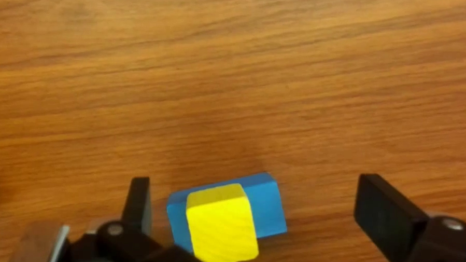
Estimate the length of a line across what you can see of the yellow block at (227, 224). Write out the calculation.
True size ~ 2.9 cm
Edge pixels: (189, 232), (252, 219)
Size in the image = sqrt((252 - 189)**2 + (232 - 219)**2) = 64 px
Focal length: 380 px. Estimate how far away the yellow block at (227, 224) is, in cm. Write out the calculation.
Depth = focal length * true size / size in the image = 380 * 2.9 / 64 = 17.2 cm
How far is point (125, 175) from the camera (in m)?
0.231
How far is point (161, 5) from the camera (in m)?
0.217
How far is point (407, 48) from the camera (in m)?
0.217
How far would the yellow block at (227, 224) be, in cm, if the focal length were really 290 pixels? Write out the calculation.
Depth = focal length * true size / size in the image = 290 * 2.9 / 64 = 13.1 cm
